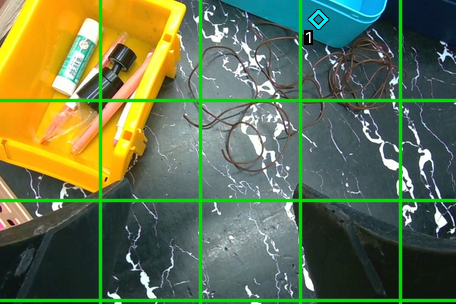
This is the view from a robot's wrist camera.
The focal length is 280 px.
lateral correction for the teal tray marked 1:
right
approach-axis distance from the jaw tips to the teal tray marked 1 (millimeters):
221
